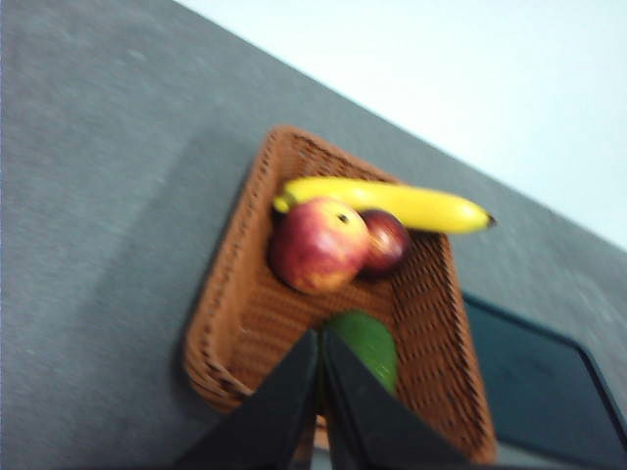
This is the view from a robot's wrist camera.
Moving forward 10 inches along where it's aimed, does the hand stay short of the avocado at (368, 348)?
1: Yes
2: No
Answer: 2
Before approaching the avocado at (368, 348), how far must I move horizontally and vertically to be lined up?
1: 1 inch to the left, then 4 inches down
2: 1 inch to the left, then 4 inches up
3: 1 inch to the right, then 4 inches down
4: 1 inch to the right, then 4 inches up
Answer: 3
